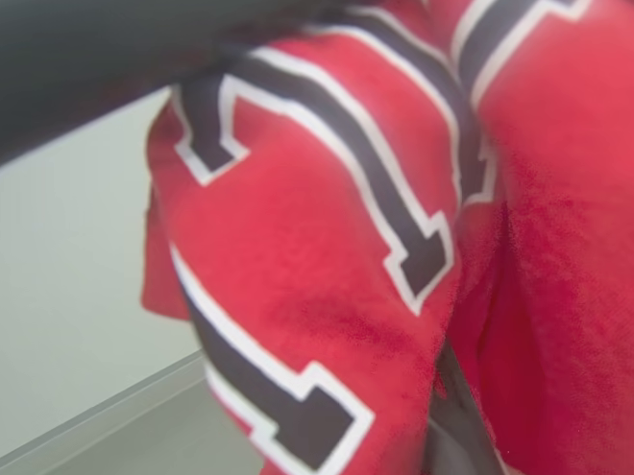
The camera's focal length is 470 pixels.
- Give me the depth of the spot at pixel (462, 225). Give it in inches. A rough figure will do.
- 3 inches.
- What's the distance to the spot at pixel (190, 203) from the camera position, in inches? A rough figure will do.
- 3 inches.
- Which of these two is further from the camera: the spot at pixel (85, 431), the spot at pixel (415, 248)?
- The spot at pixel (85, 431).
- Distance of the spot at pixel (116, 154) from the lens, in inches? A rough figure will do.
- 28 inches.
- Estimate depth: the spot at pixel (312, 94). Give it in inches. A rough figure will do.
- 3 inches.
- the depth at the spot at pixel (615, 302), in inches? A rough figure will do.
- 3 inches.
